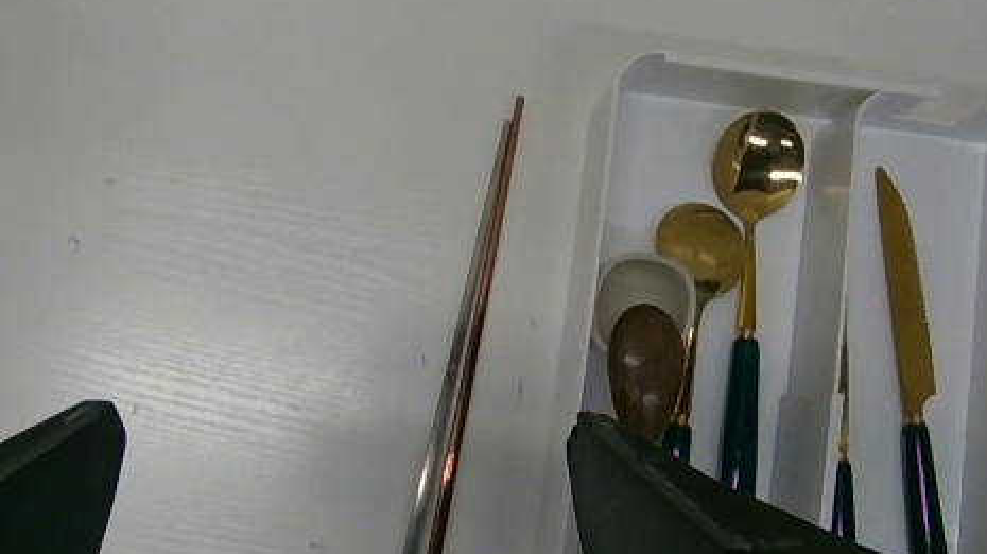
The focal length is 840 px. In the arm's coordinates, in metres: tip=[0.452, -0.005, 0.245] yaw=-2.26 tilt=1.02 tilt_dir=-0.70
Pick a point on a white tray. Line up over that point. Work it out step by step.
White tray: at (960, 149)
Spot straight below the gripper: (361, 441)
Offset right in the image ≈ 0.276 m
Offset up in the image ≈ 0.133 m
Image right, in the arm's axes = (cos(yaw), sin(yaw)) = (cos(-2.26), sin(-2.26)) = (-0.636, -0.772)
Image up, in the arm's axes = (-sin(yaw), cos(yaw)) = (0.772, -0.636)
Move = offset right × image right + offset up × image up = 0.276 × (-0.636, -0.772) + 0.133 × (0.772, -0.636) = (-0.073, -0.298) m
New position = tip + move = (0.452, -0.005) + (-0.073, -0.298) = (0.379, -0.303) m
Length of the move = √((-0.073)² + (-0.298)²) = 0.307 m
Lined up to begin with (within 0.02 m)? 0.307 ≥ 0.02, so no
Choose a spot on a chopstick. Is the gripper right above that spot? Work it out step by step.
Chopstick: at (455, 389)
Spot straight below the gripper: (361, 441)
Offset right in the image ≈ 0.043 m
Offset up in the image ≈ 0.024 m
Image right, in the arm's axes = (cos(yaw), sin(yaw)) = (cos(-2.26), sin(-2.26)) = (-0.636, -0.772)
Image up, in the arm's axes = (-sin(yaw), cos(yaw)) = (0.772, -0.636)
Move = offset right × image right + offset up × image up = 0.043 × (-0.636, -0.772) + 0.024 × (0.772, -0.636) = (-0.009, -0.048) m
New position = tip + move = (0.452, -0.005) + (-0.009, -0.048) = (0.443, -0.053) m
Length of the move = √((-0.009)² + (-0.048)²) = 0.049 m
Lined up (within 0.02 m)? 0.049 ≥ 0.02, so no
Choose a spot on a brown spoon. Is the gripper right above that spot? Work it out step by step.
Brown spoon: at (644, 366)
Spot straight below the gripper: (361, 441)
Offset right in the image ≈ 0.117 m
Offset up in the image ≈ 0.031 m
Image right, in the arm's axes = (cos(yaw), sin(yaw)) = (cos(-2.26), sin(-2.26)) = (-0.636, -0.772)
Image up, in the arm's axes = (-sin(yaw), cos(yaw)) = (0.772, -0.636)
Move = offset right × image right + offset up × image up = 0.117 × (-0.636, -0.772) + 0.031 × (0.772, -0.636) = (-0.050, -0.110) m
New position = tip + move = (0.452, -0.005) + (-0.050, -0.110) = (0.402, -0.115) m
Length of the move = √((-0.050)² + (-0.110)²) = 0.121 m
Lined up (within 0.02 m)? 0.121 ≥ 0.02, so no
